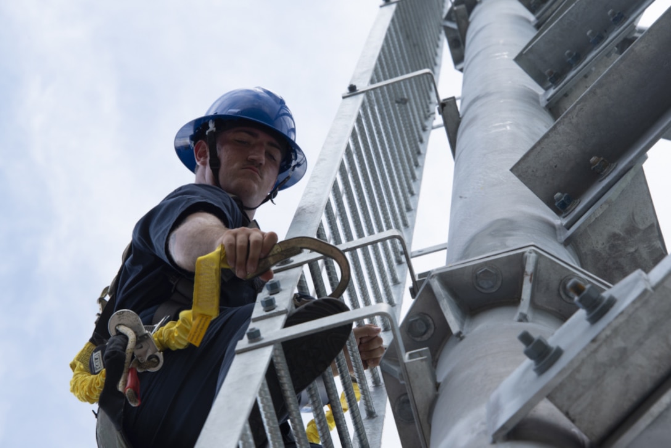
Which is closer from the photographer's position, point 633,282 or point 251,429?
point 633,282

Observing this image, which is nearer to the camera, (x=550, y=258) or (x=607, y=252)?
(x=550, y=258)

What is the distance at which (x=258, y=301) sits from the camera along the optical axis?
3416 millimetres

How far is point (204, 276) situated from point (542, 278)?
4.34 ft

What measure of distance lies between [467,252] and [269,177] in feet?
6.91

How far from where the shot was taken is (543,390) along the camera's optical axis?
6.22ft

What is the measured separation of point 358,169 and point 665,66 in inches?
129

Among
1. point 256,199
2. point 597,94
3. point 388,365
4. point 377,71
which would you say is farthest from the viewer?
point 377,71

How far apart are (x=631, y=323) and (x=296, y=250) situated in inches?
72.3

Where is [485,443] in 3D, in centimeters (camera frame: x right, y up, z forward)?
(38, -55, 206)

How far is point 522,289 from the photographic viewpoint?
2922mm

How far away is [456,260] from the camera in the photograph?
375cm

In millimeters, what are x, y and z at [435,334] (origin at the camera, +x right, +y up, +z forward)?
(378, -419, 3104)

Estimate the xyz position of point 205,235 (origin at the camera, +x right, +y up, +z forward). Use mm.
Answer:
(-563, -51, 3549)

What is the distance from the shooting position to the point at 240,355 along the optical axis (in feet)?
9.80

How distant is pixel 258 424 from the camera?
359 cm

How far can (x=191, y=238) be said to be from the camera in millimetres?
3613

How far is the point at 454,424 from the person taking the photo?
233cm

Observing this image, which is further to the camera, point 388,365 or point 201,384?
point 201,384

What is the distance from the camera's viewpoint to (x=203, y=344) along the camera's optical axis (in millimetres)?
3850

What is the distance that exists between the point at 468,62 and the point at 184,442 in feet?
17.7

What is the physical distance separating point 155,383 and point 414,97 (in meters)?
7.01

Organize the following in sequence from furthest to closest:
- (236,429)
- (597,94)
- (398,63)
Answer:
(398,63) > (597,94) > (236,429)
